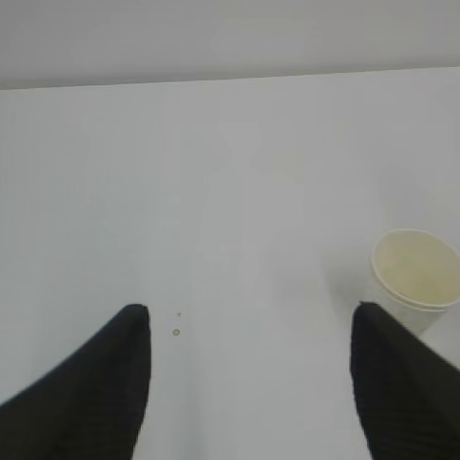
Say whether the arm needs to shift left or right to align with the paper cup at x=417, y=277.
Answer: right
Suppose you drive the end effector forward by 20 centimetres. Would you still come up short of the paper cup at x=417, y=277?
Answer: yes
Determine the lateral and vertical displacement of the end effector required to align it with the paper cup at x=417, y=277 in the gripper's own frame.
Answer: 14.5 centimetres right, then 12.1 centimetres down
